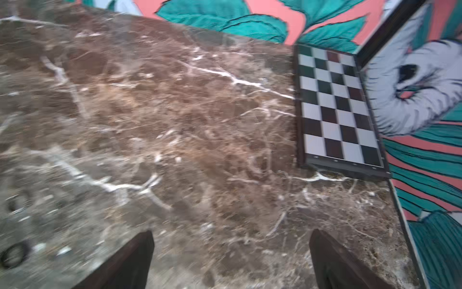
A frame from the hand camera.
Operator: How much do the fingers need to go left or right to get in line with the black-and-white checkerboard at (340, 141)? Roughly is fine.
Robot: Right: 7 in
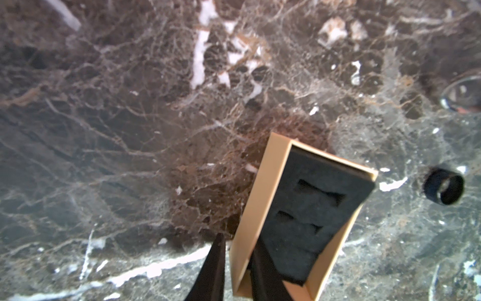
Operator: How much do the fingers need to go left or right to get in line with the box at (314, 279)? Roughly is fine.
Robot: Right: 2 in
